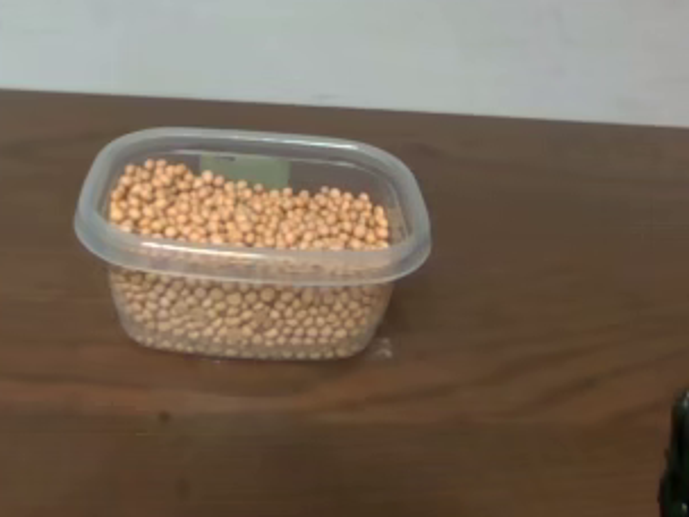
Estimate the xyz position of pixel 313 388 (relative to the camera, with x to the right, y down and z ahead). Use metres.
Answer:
(-0.015, 0.060, 0.342)

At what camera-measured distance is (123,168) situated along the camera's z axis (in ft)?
1.175

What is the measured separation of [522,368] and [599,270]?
0.364ft

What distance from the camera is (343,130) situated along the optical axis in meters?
0.589

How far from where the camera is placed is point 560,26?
62.7 centimetres

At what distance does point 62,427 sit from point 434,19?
44.4 centimetres

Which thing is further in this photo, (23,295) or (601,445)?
(23,295)

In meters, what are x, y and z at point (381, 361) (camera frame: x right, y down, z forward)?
(0.017, 0.050, 0.363)

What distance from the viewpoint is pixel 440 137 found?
597 millimetres

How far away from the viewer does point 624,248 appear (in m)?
0.475

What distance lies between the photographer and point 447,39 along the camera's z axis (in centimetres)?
61.5

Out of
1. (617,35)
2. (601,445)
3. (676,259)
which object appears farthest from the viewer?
(617,35)

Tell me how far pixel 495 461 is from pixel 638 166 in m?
0.353

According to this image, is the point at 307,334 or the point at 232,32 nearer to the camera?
the point at 307,334

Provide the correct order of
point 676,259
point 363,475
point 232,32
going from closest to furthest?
point 363,475, point 676,259, point 232,32

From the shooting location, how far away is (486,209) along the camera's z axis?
1.649 feet

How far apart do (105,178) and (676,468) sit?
0.964 ft

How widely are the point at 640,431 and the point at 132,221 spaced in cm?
24.7

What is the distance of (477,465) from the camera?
0.316 metres

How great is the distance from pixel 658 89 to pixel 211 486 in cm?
56.6

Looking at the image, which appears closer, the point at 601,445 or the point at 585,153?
the point at 601,445

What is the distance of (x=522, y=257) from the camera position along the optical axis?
45.4 centimetres

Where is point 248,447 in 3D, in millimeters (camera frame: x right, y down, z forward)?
(-41, 79, 308)
